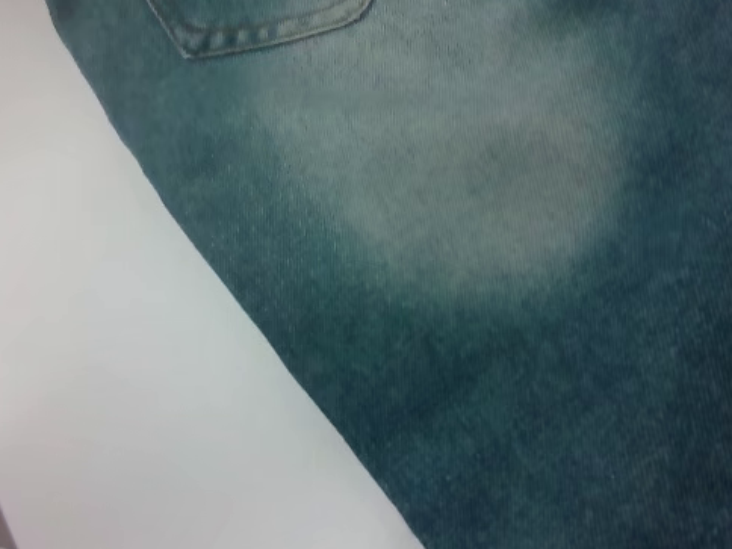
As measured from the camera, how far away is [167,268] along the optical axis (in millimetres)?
303

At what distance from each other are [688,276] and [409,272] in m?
0.075

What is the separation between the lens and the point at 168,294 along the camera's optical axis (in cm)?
29.8

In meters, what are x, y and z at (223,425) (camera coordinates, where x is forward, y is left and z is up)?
(0.271, 0.042, -0.045)

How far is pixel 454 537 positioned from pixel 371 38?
16.5 centimetres

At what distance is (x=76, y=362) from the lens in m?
0.302

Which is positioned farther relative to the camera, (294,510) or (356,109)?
(356,109)

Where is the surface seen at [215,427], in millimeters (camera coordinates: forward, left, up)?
(272, 45, -46)

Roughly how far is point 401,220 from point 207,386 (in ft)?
0.255

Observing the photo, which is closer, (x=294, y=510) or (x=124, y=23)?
(x=294, y=510)

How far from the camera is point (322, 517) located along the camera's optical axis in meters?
0.247

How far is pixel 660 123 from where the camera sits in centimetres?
25.4

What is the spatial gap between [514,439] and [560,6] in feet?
0.438

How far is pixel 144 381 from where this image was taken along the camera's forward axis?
0.288 meters

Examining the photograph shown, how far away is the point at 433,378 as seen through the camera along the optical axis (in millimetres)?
249

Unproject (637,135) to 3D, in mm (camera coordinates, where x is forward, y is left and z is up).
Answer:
(255, -74, 38)

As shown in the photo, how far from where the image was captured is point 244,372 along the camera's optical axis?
0.275m

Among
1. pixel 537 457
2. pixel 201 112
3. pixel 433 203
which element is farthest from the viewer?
pixel 201 112

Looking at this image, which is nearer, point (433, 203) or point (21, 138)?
point (433, 203)

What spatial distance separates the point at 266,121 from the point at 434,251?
82 mm

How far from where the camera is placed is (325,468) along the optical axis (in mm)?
253

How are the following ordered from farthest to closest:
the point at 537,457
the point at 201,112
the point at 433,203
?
1. the point at 201,112
2. the point at 433,203
3. the point at 537,457

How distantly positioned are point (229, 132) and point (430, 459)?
5.36 inches
